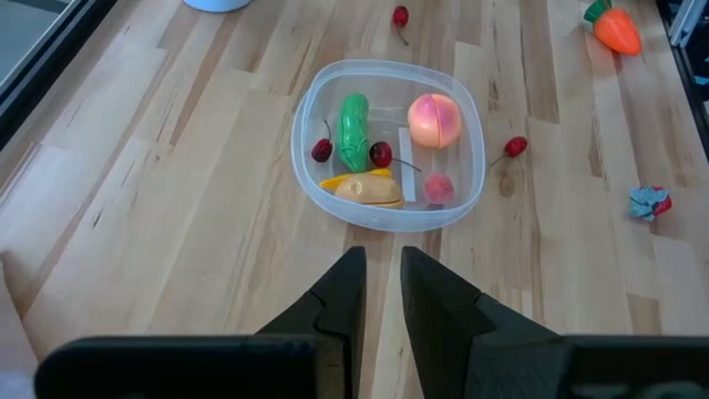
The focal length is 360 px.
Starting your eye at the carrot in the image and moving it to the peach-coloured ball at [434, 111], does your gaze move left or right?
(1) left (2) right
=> 1
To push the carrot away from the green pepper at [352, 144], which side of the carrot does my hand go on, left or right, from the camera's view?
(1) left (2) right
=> 1
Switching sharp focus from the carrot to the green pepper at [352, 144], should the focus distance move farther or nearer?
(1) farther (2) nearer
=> 2
